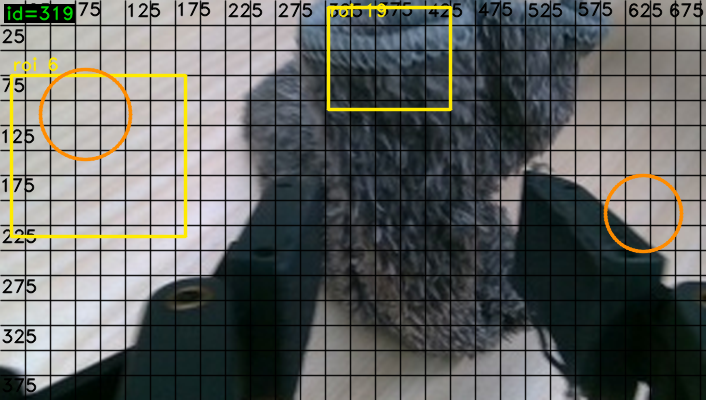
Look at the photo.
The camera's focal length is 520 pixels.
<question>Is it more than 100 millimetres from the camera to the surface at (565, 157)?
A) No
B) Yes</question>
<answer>B</answer>
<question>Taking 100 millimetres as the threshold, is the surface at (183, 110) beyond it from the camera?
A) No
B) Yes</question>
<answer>B</answer>
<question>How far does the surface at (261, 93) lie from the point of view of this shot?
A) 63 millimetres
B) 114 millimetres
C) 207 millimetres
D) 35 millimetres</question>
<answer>C</answer>
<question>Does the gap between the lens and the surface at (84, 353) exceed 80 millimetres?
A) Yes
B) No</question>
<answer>A</answer>
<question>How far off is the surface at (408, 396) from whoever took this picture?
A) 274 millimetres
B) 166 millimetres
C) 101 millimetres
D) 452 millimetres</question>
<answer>B</answer>
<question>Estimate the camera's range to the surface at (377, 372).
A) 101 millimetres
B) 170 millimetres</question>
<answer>B</answer>
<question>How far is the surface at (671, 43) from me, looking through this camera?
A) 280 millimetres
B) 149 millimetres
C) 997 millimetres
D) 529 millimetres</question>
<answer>A</answer>
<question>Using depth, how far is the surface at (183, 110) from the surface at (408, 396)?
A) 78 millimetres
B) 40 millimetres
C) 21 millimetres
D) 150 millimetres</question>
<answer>D</answer>
